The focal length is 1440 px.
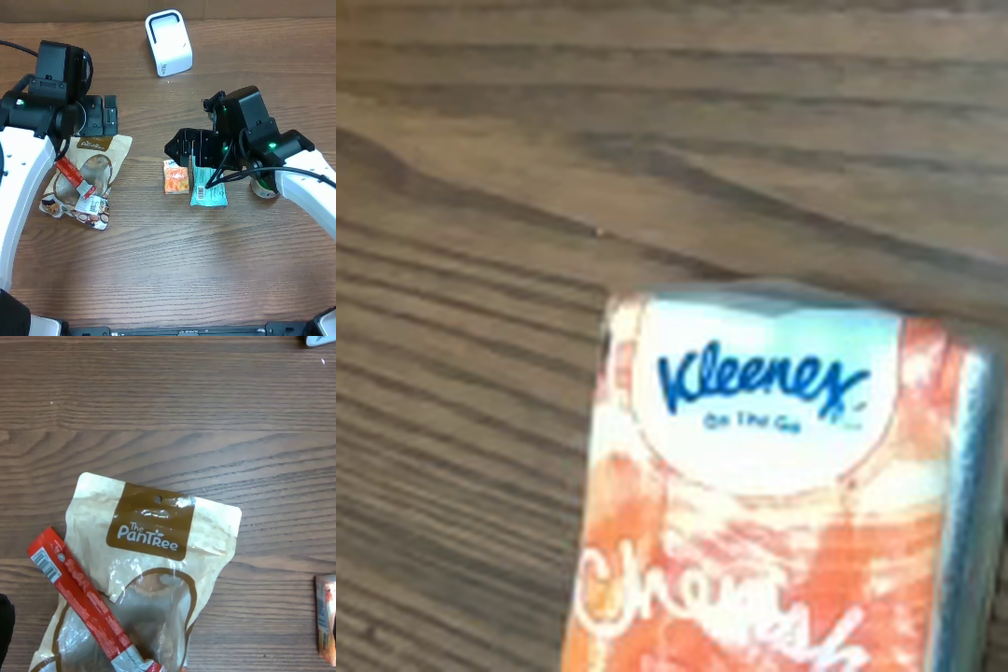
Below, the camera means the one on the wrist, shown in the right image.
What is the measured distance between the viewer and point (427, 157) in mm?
244

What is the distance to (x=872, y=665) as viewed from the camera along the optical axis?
188mm

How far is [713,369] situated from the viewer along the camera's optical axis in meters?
0.193

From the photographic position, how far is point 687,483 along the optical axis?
19.4cm

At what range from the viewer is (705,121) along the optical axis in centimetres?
22.2

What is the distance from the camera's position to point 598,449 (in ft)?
0.656

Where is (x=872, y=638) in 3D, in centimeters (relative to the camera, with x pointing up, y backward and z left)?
(-3.7, -18.7, -2.4)

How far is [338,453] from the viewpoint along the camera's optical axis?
25.5 centimetres

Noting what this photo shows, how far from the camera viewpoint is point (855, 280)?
0.213m

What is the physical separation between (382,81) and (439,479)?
0.070 m

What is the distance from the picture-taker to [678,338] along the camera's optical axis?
0.643 ft

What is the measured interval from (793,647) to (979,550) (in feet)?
0.087

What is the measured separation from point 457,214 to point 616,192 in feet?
0.100

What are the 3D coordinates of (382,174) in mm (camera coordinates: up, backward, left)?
(28, -248, 51)

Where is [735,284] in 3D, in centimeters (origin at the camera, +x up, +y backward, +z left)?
(0.8, -22.1, -0.9)
